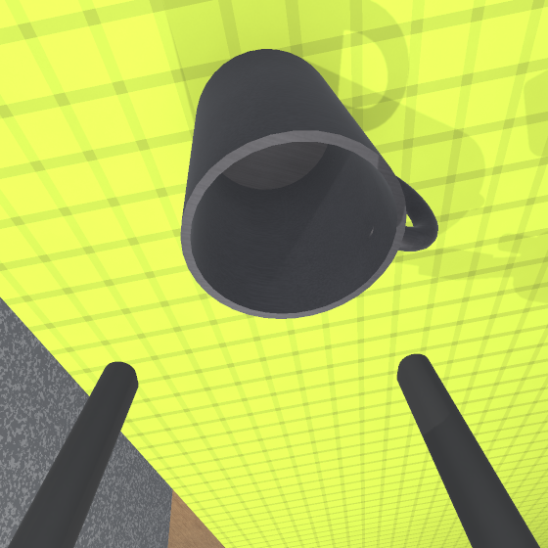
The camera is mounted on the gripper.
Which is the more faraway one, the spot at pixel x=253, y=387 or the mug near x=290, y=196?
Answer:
spot at pixel x=253, y=387
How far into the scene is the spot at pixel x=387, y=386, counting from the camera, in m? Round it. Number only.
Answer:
0.38
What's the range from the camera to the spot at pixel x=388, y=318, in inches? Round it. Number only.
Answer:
12
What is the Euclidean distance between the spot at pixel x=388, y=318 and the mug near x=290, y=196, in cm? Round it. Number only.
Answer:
15
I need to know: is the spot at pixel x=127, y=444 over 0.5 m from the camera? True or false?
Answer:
True
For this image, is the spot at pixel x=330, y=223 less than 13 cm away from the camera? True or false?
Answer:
False
